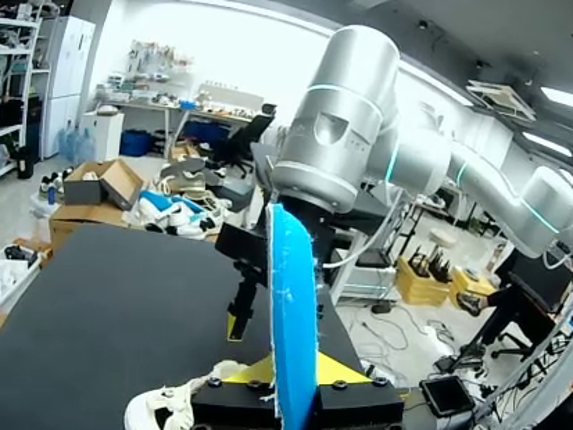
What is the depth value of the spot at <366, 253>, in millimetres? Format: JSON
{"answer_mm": 2014}
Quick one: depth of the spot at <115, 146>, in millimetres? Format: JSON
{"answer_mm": 3198}
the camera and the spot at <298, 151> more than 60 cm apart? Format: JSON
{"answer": false}
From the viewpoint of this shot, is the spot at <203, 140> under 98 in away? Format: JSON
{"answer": false}
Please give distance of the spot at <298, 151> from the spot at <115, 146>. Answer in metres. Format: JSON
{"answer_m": 3.719}
